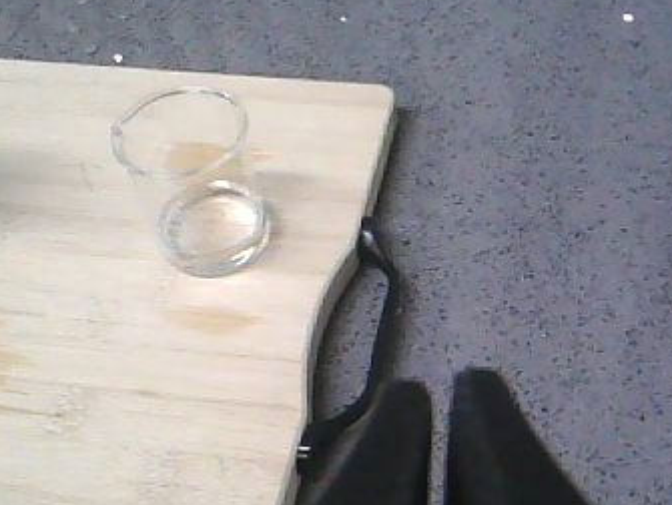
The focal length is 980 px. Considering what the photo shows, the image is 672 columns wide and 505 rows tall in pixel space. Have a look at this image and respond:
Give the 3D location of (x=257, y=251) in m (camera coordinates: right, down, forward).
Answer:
(-0.031, -0.001, 0.398)

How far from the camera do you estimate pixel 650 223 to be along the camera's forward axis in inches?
16.00

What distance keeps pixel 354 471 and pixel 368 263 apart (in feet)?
1.045

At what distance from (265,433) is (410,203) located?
13.2 centimetres

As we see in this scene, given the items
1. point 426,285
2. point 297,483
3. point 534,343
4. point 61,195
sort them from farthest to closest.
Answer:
point 61,195
point 426,285
point 534,343
point 297,483

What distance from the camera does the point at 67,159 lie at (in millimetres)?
450

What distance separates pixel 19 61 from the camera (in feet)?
1.736

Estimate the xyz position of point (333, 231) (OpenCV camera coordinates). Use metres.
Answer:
(-0.001, -0.009, 0.403)

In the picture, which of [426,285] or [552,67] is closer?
[426,285]

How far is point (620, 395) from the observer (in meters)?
0.355

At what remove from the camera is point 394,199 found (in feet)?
1.425

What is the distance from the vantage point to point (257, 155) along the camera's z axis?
0.438 metres

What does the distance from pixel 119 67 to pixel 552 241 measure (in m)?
0.229

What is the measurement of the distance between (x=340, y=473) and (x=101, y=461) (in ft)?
0.884

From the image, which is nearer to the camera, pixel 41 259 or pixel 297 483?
pixel 297 483

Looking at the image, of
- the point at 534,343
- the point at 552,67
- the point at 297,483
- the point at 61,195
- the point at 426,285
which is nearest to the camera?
the point at 297,483

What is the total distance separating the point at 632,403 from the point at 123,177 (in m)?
0.234

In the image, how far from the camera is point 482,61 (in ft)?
1.605

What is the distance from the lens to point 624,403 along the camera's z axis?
0.353 m

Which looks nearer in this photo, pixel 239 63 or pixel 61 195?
pixel 61 195

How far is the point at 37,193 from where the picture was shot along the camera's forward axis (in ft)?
1.436

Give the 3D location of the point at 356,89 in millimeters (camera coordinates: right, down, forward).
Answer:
(9, -77, 459)

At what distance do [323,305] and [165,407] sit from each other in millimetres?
68
